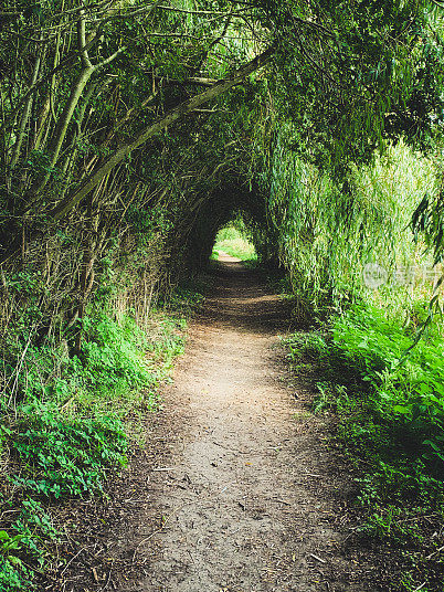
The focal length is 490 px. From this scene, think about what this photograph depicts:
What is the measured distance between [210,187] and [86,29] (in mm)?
7519

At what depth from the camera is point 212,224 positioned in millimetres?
18773

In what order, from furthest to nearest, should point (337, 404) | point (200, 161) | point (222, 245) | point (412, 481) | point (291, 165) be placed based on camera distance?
point (222, 245) > point (200, 161) > point (291, 165) > point (337, 404) > point (412, 481)

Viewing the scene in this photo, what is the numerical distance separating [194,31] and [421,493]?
4580 mm

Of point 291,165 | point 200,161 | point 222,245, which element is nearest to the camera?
point 291,165

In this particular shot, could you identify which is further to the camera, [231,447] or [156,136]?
[156,136]

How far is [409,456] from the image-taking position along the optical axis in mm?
3938

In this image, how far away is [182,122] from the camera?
6626 mm

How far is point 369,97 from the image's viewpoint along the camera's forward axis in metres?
3.03

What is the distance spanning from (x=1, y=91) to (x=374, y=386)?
4.44 meters

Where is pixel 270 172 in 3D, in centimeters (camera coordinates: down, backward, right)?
(-197, -772, 77)

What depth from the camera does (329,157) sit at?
4096 mm

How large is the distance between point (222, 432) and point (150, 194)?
3698 mm

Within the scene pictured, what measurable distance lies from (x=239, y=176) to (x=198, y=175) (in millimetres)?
3338

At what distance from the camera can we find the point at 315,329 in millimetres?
9043

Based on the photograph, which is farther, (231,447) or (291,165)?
(291,165)

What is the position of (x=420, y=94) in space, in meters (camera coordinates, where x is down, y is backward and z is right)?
(-1.31, -3.11, 1.28)

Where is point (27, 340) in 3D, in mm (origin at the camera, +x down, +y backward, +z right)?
(373, -4173, -1650)

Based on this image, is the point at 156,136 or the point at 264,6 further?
the point at 156,136

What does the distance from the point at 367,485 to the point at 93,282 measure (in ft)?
11.3

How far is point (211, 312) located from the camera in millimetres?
12092

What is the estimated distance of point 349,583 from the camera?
2.85m

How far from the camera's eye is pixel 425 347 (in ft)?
18.5
